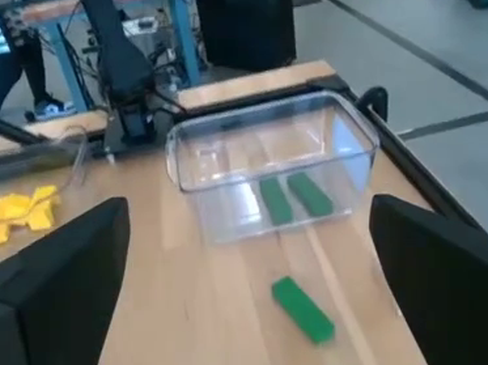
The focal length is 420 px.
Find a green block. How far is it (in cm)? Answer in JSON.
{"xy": [291, 297], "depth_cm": 43.6}
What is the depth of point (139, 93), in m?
0.70
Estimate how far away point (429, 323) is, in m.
0.08
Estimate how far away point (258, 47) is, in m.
2.50
